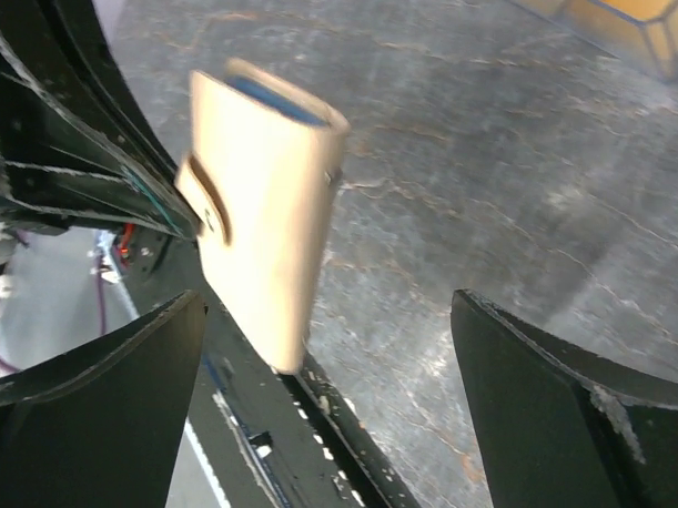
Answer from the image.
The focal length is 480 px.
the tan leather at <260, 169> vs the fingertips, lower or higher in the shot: higher
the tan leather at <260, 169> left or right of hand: left
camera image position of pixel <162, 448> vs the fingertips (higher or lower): lower
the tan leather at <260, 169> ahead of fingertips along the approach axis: 4.0 centimetres
